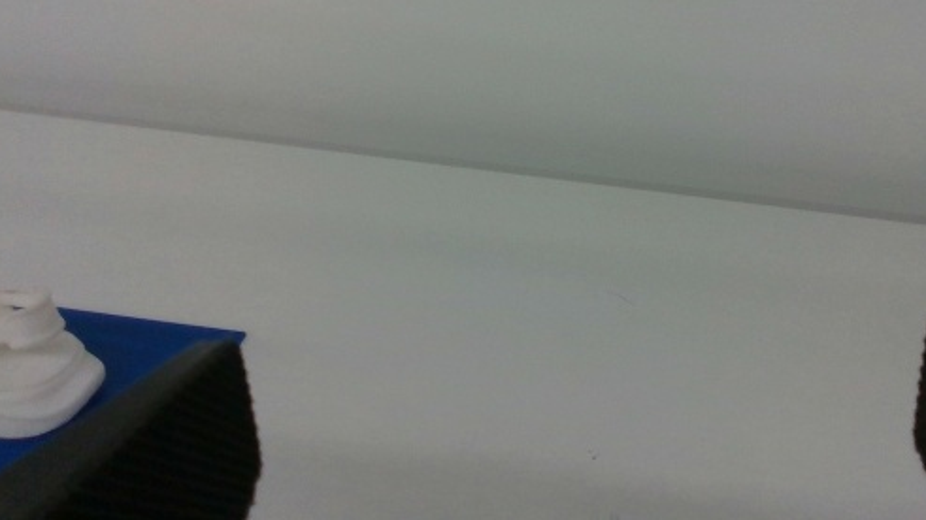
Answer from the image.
Query: Need the left-right offset of the shoe at column 14, row 375 wrt the fingertips.
Result: From here, 219 mm left.
